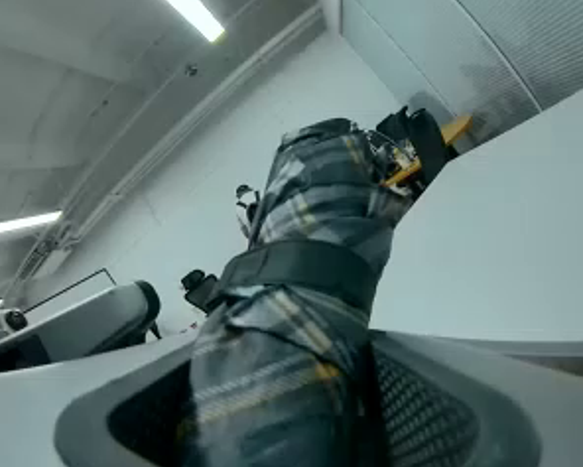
- point (227, 83) distance to camera: 3.25 meters
- 3D distance between point (69, 136) and point (532, 251): 4.70 meters
- distance from camera to point (134, 223): 4.34 meters
- point (79, 87) depth value: 2.82 meters
- camera-to-point (136, 176) distance: 3.74 meters
- larger camera distance point (69, 136) or point (532, 251): Point (69, 136)
- point (300, 0) camera distance: 3.25 meters
